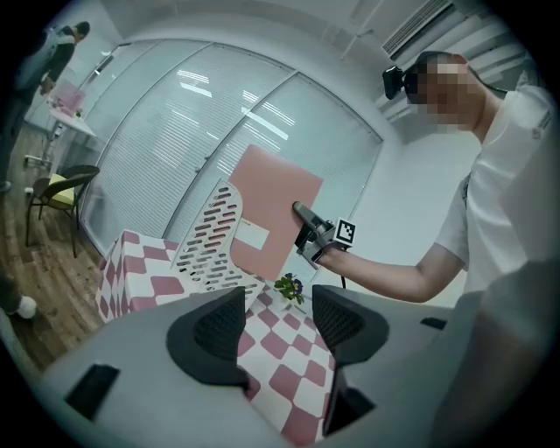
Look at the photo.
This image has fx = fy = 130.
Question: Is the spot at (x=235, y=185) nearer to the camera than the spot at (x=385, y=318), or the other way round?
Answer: The spot at (x=385, y=318) is the nearer one.

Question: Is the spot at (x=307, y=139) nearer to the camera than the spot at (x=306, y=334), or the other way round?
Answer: The spot at (x=306, y=334) is the nearer one.

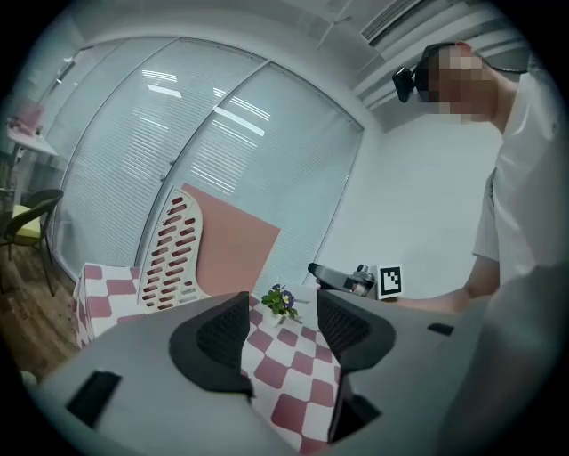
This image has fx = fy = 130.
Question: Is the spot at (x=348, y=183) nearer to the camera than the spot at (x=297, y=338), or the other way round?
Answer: The spot at (x=297, y=338) is the nearer one.

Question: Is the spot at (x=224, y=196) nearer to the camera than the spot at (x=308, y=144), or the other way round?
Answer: The spot at (x=224, y=196) is the nearer one.

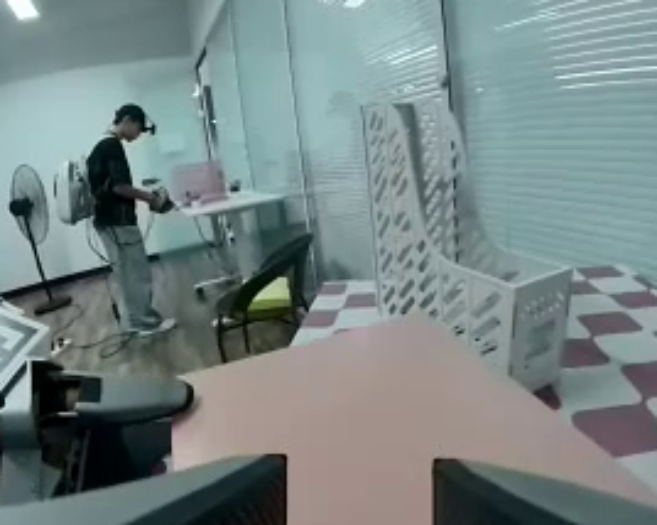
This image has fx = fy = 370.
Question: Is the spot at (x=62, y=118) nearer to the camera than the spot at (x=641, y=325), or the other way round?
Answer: The spot at (x=641, y=325) is the nearer one.

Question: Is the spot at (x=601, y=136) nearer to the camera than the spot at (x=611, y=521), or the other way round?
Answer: The spot at (x=611, y=521) is the nearer one.

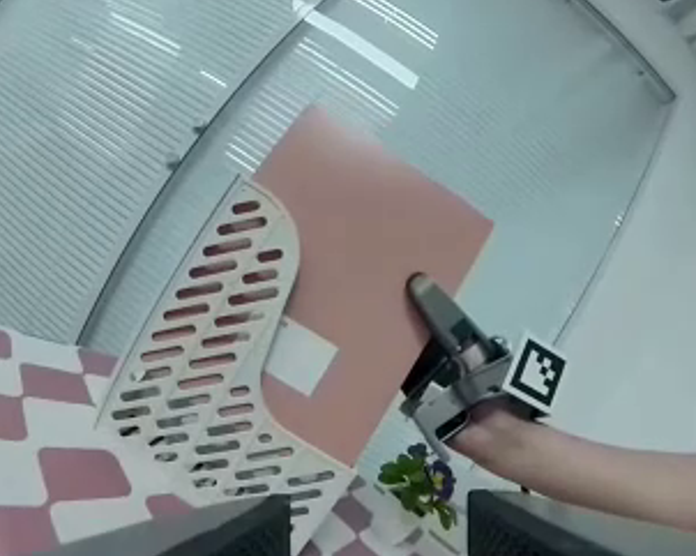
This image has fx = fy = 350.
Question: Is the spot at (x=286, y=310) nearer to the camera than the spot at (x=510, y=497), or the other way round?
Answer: The spot at (x=510, y=497) is the nearer one.

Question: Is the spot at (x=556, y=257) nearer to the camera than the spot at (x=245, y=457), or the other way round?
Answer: The spot at (x=245, y=457) is the nearer one.

